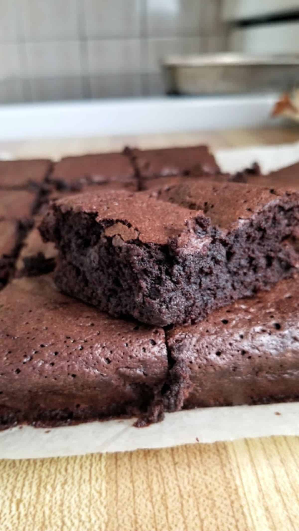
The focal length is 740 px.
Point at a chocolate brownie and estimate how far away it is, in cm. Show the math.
Pixel: (174, 161)
Edges: (132, 161), (215, 161)
Apparent size = 215 - 132 = 83 px
Actual size ≈ 5.5 cm
Depth = focal length × actual size / apparent size = 740 × 5.5 / 83 = 49.0 cm
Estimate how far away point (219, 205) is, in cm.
34.8
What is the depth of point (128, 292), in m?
0.331
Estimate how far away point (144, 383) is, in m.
0.335
